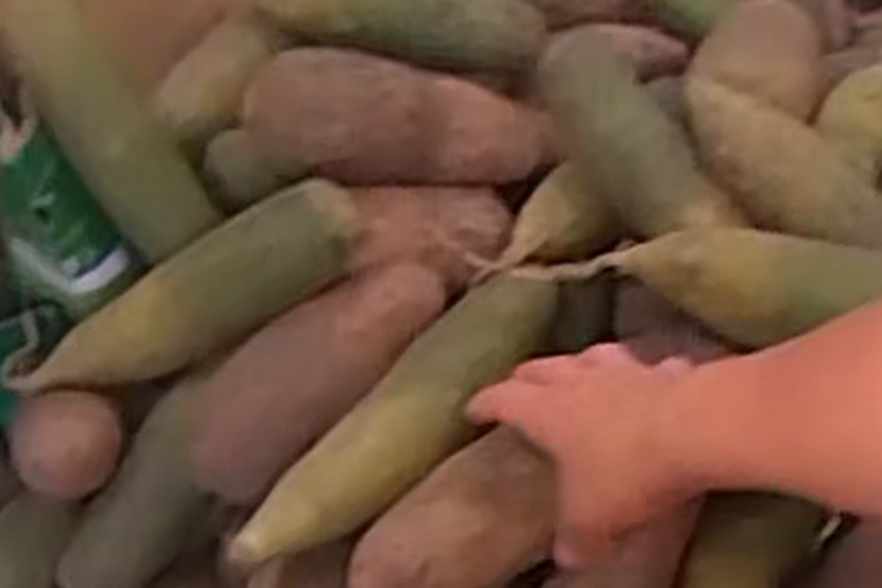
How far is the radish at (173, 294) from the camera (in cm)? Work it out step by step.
Endpoints: (23, 394), (350, 193)
True size ≈ 20.8 cm
Apparent size = √((350 - 23)² + (394 - 193)²) = 384 px
Focal length ≈ 1450 px
Distance from the camera = focal length · true size / apparent size = 1450 · 20.8 / 384 = 78.5 cm
